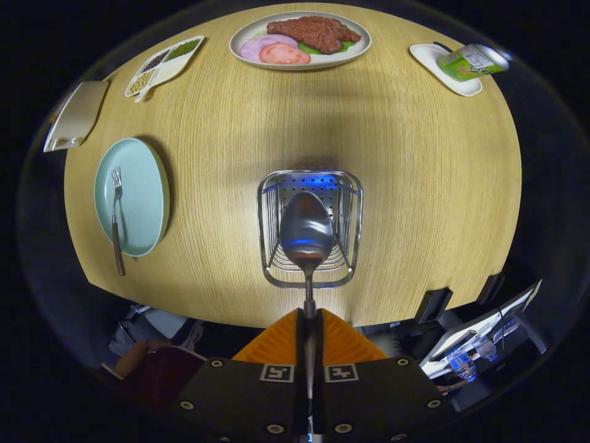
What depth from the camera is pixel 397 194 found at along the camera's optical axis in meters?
0.225

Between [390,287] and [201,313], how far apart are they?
1.094 feet

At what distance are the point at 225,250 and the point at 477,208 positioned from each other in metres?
0.386

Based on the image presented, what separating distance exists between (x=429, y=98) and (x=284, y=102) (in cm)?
20.3

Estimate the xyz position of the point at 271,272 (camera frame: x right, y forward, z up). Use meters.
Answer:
(-0.033, 0.270, -0.080)

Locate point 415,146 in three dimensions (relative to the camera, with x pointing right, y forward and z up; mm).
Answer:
(149, 206, 111)

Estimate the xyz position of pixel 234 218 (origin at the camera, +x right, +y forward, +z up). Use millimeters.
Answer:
(-78, 251, 5)

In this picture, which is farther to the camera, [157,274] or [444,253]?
[157,274]

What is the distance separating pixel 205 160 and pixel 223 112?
0.077m

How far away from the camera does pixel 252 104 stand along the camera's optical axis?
209 millimetres

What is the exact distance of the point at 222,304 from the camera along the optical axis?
297mm

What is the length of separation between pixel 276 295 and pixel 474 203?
1.138 feet

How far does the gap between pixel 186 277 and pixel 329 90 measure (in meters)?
0.373

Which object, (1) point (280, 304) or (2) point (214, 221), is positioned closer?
(2) point (214, 221)

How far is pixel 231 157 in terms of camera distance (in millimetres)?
230

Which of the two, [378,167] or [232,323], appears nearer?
[378,167]

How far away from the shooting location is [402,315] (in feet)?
0.919

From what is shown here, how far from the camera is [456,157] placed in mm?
201

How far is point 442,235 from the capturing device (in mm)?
234

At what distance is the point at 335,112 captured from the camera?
20.5cm

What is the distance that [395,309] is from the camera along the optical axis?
27.6 cm
